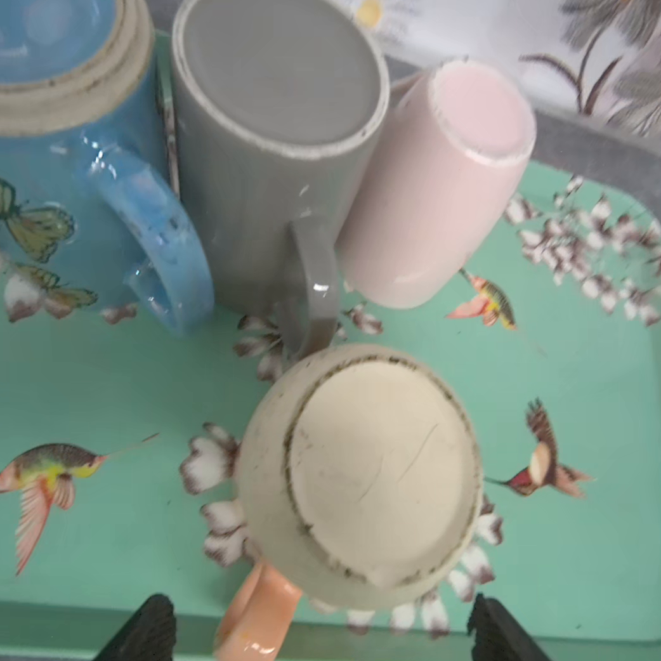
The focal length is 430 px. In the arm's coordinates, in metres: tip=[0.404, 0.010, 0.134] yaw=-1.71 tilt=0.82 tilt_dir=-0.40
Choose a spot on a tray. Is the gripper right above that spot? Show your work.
Tray: at (100, 365)
Where the gripper would land: (285, 589)
Error right in the image: about -0.081 m
Error up in the image: about 0.090 m
Image right, in the arm's axes = (cos(yaw), sin(yaw)) = (cos(-1.71), sin(-1.71)) = (-0.139, -0.990)
Image up, in the arm's axes = (-sin(yaw), cos(yaw)) = (0.990, -0.139)
Move = error right * image right + error up * image up = -0.081 * (-0.139, -0.990) + 0.090 * (0.990, -0.139) = (0.100, 0.068) m
Target = tip + move = (0.404, 0.010) + (0.100, 0.068) = (0.504, 0.078) m
Length of the move = sqrt(0.100^2 + 0.068^2) = 0.121 m
Lined up (within 0.02 m)? 0.121 >= 0.02, so no
